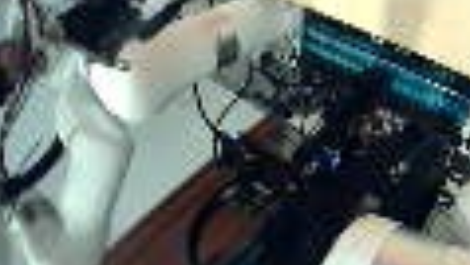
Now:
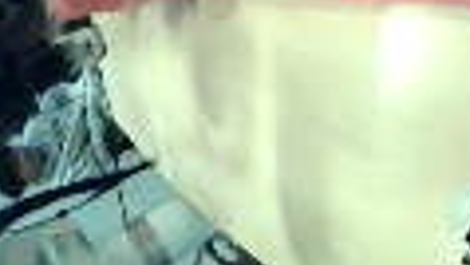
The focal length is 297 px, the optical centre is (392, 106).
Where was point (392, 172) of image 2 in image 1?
out of view
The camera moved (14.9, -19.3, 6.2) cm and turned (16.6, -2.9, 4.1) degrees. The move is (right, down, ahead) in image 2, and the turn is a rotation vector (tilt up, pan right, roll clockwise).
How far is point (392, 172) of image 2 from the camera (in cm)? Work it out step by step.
Same point in image 1: out of view, so can't triangulate
Estimated depth ~ 18.4 cm
